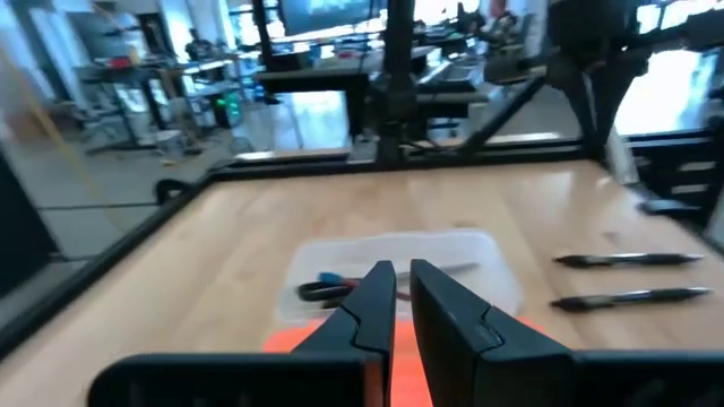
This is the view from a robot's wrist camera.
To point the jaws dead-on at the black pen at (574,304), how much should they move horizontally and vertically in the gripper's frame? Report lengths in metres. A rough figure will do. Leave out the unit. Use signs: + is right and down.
[0.19, 0.15]

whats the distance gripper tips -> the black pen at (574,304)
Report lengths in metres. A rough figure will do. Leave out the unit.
0.31

